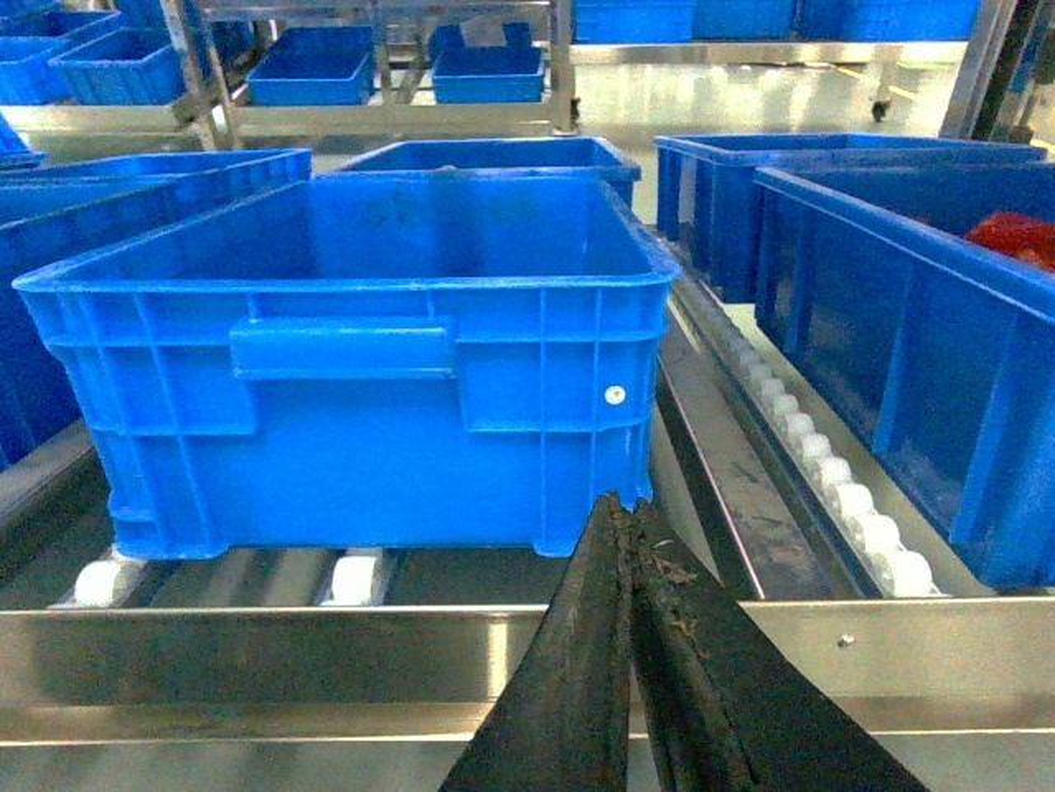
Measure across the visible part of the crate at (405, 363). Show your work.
True span ~ 29.1 cm
Edge pixels: (65, 366), (657, 361)
Span in pixels = sqrt((657 - 65)**2 + (366 - 361)**2) = 592 px
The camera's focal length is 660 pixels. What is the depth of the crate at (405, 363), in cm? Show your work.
Distance from the camera = focal length * true span / span in pixels = 660 * 29.1 / 592 = 32.4 cm
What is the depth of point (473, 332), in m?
0.308
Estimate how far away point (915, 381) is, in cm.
41.7
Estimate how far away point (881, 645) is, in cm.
31.9
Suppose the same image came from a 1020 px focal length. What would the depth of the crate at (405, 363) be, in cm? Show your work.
Distance from the camera = focal length * true span / span in pixels = 1020 * 29.1 / 592 = 50.1 cm
